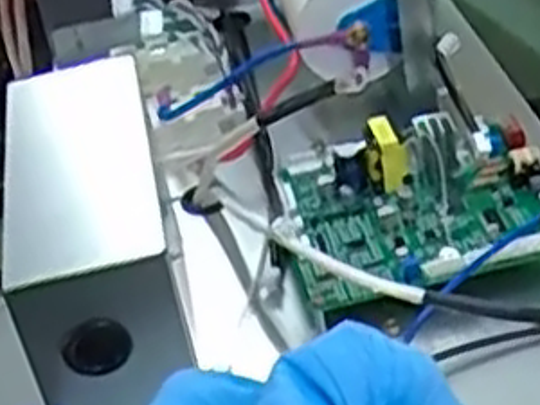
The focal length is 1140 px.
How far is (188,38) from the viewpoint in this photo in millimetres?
801

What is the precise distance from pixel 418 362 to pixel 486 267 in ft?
0.984

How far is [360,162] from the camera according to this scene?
2.100ft

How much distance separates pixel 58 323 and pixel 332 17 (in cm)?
28.3

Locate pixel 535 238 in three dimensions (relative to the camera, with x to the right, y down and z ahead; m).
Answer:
(0.137, 0.019, 0.579)

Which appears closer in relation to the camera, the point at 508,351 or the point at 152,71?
the point at 508,351

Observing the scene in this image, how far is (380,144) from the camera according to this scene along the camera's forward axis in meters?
0.631

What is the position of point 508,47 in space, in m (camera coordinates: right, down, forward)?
(0.248, -0.161, 1.168)

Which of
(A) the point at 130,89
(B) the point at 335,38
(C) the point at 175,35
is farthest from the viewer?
(C) the point at 175,35

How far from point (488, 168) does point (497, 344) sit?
0.120 metres

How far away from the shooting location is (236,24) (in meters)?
0.881

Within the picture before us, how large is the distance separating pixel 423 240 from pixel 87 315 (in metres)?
0.195

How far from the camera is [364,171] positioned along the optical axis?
641mm

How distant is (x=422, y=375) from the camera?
0.928 ft

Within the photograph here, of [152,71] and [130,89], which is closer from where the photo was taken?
[130,89]

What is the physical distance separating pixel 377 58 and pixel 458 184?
11.5 centimetres

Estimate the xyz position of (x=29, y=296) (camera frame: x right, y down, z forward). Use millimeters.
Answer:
(-101, 39, 488)

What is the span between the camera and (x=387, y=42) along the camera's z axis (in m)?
0.703

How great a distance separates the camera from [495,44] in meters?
1.159

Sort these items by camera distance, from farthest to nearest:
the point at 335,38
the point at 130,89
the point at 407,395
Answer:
the point at 335,38, the point at 130,89, the point at 407,395

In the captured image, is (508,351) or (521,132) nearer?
(508,351)

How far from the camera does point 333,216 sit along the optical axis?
638 mm

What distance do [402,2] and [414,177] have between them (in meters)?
0.108
